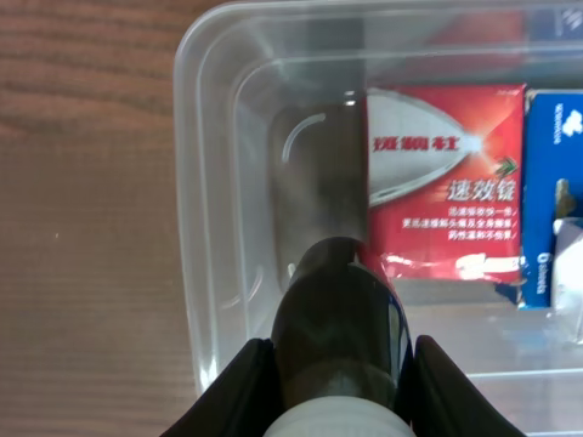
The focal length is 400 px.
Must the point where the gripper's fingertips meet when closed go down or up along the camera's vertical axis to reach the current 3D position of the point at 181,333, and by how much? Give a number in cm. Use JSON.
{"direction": "down", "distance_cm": 2.9}

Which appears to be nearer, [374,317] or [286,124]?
[374,317]

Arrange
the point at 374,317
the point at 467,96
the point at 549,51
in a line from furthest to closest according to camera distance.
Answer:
the point at 549,51 → the point at 467,96 → the point at 374,317

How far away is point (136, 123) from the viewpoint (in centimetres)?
21.3

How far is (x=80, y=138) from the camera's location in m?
0.216

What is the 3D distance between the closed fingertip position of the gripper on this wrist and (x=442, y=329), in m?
0.136

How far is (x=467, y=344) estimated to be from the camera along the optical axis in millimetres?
206

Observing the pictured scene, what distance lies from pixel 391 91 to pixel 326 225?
75 millimetres

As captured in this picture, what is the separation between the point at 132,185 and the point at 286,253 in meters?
0.088

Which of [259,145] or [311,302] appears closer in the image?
[311,302]

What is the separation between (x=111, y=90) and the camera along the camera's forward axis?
0.212 m

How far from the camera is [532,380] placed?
204 mm

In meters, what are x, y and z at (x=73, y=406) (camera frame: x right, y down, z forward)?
(-0.121, 0.105, 0.231)

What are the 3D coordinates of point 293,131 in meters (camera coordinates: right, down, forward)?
(0.001, -0.045, 0.205)

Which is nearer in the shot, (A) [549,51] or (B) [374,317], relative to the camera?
(B) [374,317]

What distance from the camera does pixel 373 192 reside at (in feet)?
0.554

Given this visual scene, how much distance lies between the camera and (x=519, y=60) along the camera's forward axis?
0.189 meters

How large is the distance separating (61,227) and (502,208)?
0.728ft

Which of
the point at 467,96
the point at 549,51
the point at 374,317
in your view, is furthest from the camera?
the point at 549,51

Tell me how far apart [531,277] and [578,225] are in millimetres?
31

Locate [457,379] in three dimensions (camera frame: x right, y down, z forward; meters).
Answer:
(0.029, 0.028, 0.065)

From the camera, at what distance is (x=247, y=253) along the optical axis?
21.3 centimetres

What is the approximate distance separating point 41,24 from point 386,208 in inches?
7.76

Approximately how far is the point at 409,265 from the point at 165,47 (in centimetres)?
16.3

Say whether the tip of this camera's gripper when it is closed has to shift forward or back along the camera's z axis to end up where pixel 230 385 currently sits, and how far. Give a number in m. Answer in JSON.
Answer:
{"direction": "back", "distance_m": 0.022}

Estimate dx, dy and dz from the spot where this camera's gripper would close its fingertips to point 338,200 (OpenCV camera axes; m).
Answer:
(0.016, -0.043, 0.111)

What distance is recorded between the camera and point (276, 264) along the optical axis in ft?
0.695
